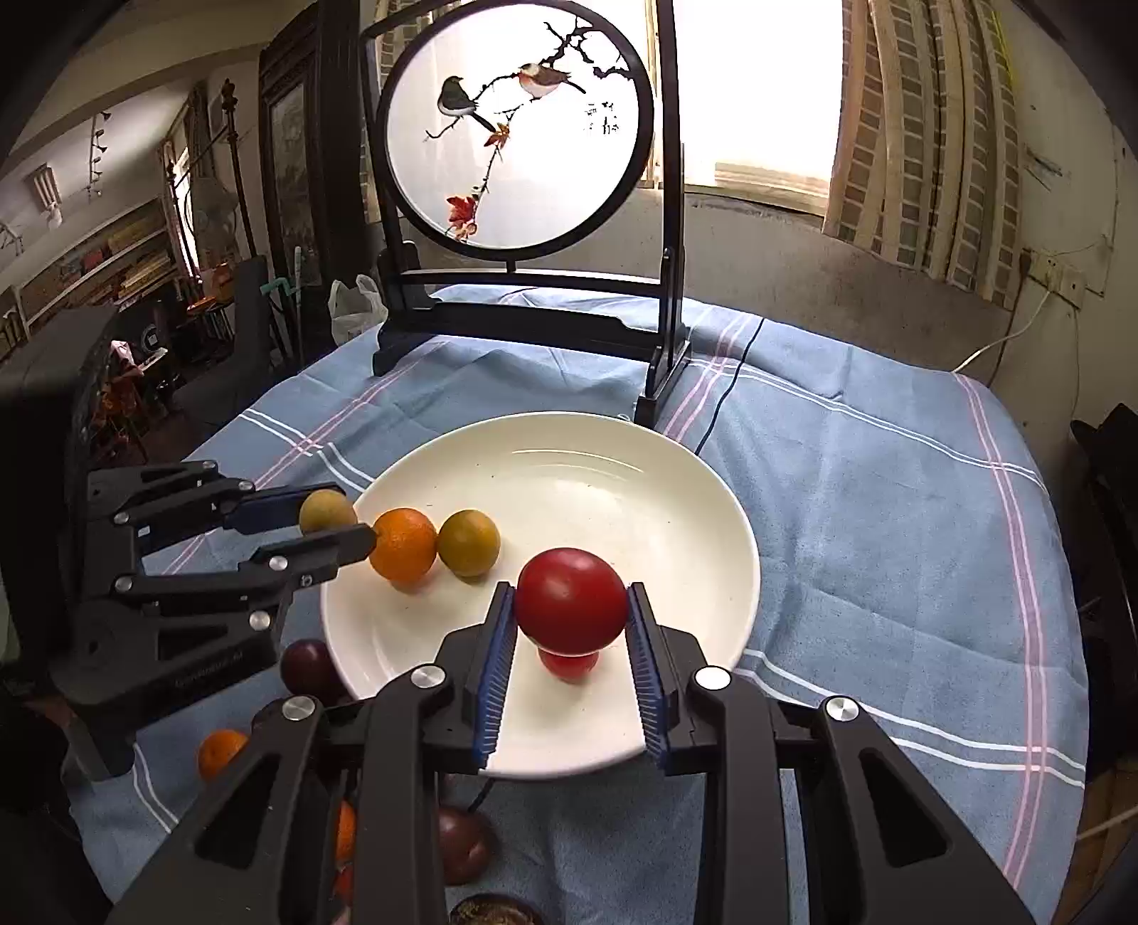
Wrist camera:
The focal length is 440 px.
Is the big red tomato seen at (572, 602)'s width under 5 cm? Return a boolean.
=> True
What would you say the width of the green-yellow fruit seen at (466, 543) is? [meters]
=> 0.039
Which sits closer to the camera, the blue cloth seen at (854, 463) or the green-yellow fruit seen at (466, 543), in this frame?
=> green-yellow fruit
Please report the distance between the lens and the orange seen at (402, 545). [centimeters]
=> 23.7
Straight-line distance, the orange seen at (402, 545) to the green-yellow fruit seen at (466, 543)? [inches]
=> 1.5
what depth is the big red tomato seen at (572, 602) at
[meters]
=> 0.107
